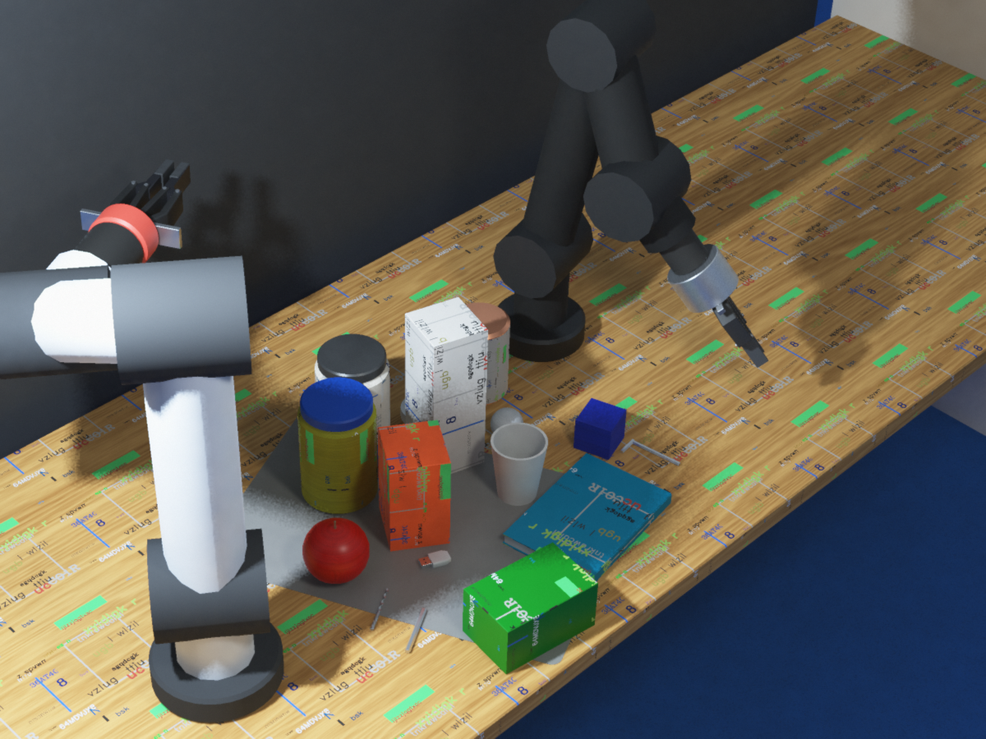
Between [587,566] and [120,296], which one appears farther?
[587,566]

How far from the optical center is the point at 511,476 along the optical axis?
82.63 inches

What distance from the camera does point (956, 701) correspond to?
2.780 m

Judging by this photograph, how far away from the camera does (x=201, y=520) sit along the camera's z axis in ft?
5.670

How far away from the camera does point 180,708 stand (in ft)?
6.116

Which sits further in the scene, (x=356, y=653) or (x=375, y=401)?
(x=375, y=401)

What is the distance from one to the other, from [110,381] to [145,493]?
0.243 metres

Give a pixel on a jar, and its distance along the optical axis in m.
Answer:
[338,445], 2.042 m

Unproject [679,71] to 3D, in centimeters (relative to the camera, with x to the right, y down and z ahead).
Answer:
(29.5, -47.2, 292.8)

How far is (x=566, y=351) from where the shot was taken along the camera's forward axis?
7.678 feet

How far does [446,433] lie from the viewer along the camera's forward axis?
2128 millimetres

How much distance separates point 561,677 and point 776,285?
761 millimetres

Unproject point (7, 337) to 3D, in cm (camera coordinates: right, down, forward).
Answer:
(-46.6, -3.1, 177.3)

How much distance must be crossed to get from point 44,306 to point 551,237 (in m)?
0.702

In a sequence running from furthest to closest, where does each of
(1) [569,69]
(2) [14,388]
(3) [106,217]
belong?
(2) [14,388] → (1) [569,69] → (3) [106,217]

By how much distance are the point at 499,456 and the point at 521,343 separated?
0.905 feet

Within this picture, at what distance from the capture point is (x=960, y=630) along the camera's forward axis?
9.496ft

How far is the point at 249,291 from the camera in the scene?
2435 millimetres
